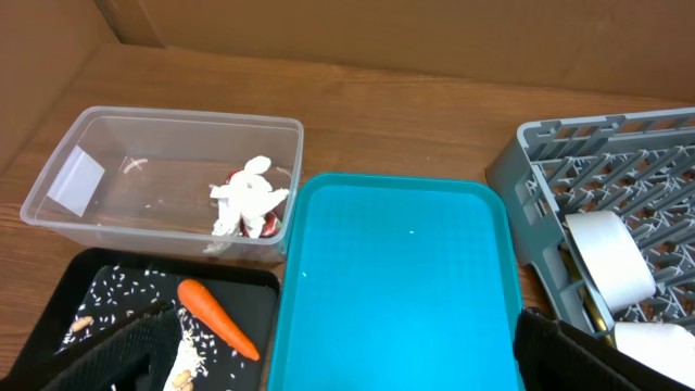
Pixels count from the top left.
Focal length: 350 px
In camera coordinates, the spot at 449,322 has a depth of 441 millimetres.
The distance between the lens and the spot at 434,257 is 485 millimetres.
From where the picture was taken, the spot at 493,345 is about 426 millimetres away.
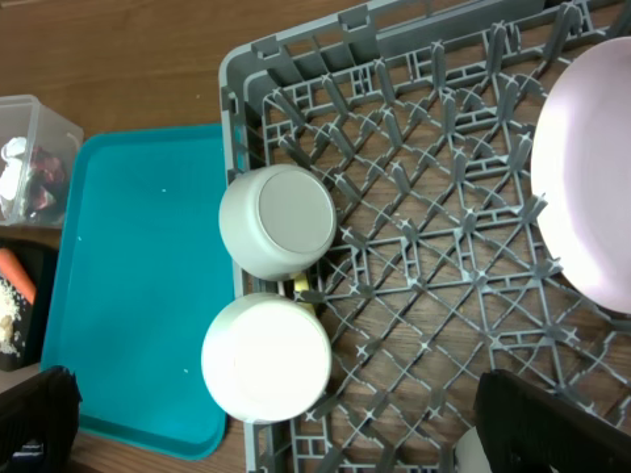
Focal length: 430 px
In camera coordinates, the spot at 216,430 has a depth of 480 millimetres.
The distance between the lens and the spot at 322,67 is 490 millimetres.
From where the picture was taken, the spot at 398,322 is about 441 millimetres away.
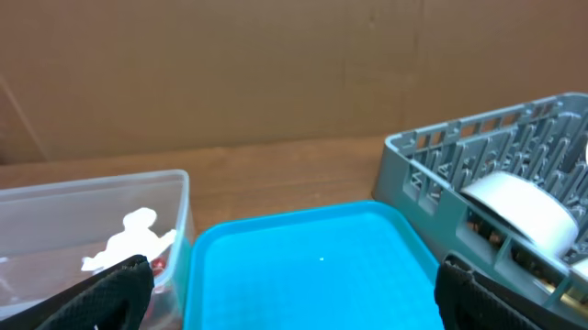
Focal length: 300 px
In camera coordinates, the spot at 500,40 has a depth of 607 millimetres.
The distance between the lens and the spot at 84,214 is 401 millimetres.
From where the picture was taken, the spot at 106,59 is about 540 millimetres away.
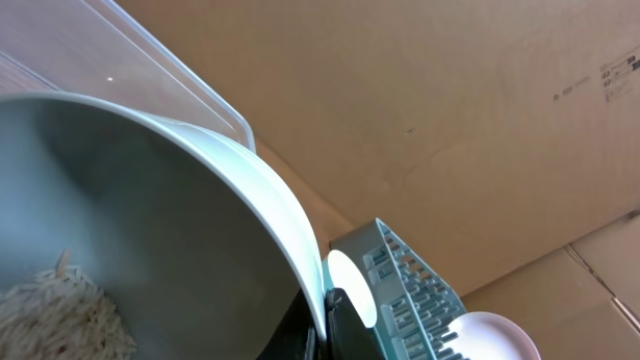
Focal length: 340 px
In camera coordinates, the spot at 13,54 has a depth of 281 millimetres.
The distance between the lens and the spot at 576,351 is 948 millimetres.
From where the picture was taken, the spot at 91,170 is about 115 millimetres away.
